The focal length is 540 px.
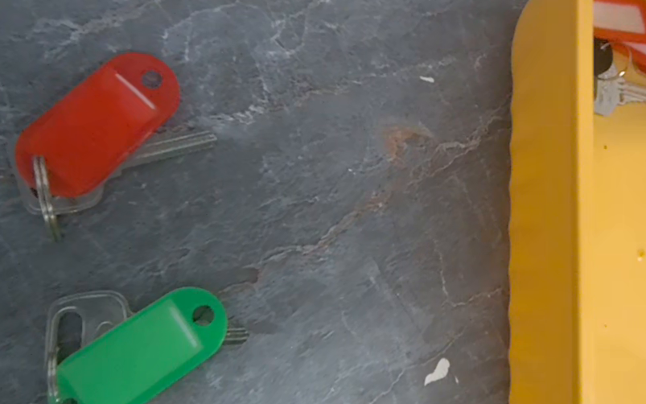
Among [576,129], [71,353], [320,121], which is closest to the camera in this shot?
[576,129]

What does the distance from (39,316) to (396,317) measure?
10.6cm

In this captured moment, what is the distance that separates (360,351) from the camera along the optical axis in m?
0.194

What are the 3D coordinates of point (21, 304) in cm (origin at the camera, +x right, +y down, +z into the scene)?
(-8.0, 2.7, 17.8)

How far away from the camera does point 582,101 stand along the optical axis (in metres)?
0.146

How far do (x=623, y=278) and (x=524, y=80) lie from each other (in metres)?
0.095

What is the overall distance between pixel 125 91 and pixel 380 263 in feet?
0.313

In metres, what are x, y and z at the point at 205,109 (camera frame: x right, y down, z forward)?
(-0.035, -0.028, 0.192)

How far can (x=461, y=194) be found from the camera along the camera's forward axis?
20.6cm

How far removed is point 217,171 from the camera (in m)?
0.191

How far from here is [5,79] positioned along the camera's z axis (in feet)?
0.598

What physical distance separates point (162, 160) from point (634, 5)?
204mm

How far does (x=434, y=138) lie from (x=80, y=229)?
4.64 inches

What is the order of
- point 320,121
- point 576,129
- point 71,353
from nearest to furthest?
point 576,129 → point 71,353 → point 320,121

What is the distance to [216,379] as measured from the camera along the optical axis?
0.184 m

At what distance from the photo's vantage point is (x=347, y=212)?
0.197 meters

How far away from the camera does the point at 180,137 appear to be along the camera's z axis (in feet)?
0.621

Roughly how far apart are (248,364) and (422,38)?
0.127m

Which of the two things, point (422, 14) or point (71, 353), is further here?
point (422, 14)

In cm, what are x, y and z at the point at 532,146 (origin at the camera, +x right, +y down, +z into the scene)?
(7.4, -1.9, 18.0)

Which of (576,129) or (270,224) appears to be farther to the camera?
(270,224)

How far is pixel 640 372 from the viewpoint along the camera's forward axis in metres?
0.212

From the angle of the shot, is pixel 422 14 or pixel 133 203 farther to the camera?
pixel 422 14
